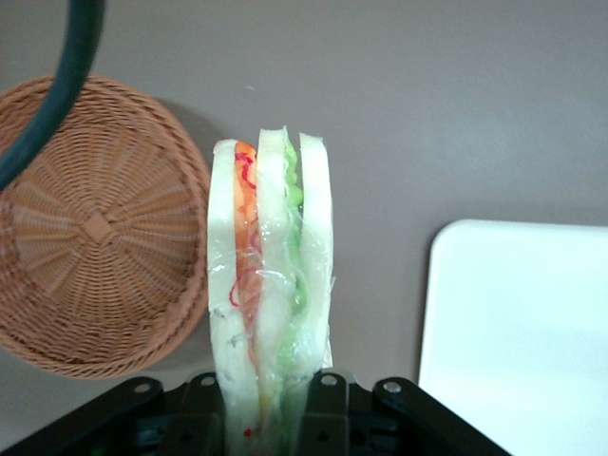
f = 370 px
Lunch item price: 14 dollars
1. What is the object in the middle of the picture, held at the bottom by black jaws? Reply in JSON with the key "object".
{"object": "sandwich"}
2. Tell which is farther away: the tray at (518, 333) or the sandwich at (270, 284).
the tray
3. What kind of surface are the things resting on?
They are resting on a plain grey surface.
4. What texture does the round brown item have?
It has a woven, wicker-like texture.
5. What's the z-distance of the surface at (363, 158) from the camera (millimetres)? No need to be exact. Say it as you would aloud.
three hundred sixty-three millimetres
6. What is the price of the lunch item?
14 dollars
